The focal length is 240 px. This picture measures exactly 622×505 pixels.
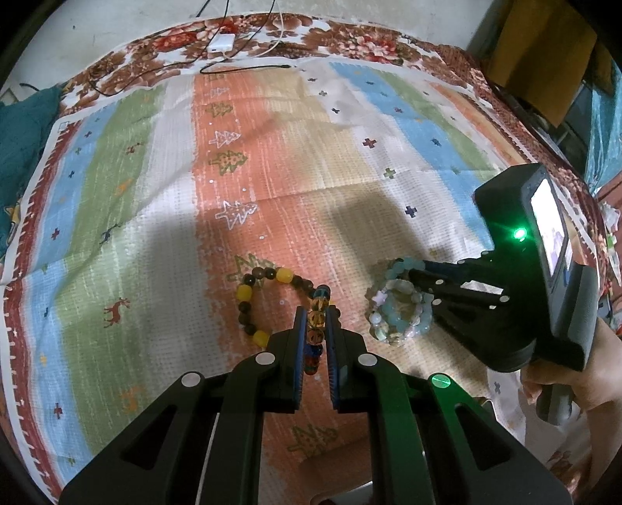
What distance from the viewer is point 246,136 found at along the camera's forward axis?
27.4 centimetres

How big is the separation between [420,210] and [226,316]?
23.8 centimetres

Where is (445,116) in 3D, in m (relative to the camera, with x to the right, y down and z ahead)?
(0.304, -0.328, 0.427)

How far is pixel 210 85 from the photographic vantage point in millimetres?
320

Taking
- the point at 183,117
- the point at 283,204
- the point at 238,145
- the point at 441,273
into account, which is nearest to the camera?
the point at 441,273

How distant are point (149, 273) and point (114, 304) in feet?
0.164

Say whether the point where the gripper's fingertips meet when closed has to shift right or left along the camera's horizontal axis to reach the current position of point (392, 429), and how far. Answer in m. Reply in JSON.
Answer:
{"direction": "right", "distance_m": 0.020}

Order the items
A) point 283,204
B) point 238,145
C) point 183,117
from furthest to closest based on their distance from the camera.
point 183,117, point 238,145, point 283,204

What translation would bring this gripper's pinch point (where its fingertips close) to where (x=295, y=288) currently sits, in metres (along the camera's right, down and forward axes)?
(-0.017, -0.008, 0.070)

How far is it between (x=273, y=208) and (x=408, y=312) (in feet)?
0.536

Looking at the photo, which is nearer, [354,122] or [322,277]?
[322,277]

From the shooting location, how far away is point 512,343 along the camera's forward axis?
0.087 meters

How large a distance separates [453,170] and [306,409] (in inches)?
14.71

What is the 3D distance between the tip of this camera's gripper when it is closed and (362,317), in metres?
0.082

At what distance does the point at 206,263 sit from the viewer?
7.72 inches

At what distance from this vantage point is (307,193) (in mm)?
247

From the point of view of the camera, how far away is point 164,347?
0.516 feet

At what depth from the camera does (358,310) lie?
0.202 m

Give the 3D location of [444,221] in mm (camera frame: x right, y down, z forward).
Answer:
(158, -44, 262)

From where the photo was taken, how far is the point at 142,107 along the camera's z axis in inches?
11.20

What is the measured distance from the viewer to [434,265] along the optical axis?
0.208 meters

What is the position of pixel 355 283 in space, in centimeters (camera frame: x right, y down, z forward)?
(3.6, 2.4, 21.3)

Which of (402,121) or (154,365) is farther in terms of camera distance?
(402,121)

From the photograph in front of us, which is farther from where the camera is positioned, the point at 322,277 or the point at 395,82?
the point at 395,82

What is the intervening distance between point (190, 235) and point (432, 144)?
37.7 cm

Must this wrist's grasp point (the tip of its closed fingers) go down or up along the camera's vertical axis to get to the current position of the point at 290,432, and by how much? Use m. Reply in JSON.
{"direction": "down", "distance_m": 0.099}

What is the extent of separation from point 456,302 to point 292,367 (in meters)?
0.127
